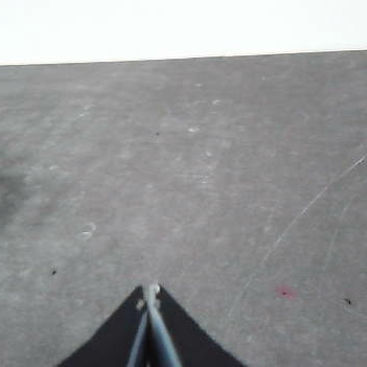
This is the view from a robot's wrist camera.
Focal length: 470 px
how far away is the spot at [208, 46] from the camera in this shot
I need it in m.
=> 0.766m
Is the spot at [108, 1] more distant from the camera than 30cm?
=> Yes
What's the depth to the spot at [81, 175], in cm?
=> 45.3cm
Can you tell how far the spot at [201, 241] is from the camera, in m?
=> 0.351m
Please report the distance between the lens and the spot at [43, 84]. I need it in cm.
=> 71.0cm
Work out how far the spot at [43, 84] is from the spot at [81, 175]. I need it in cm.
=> 31.5cm
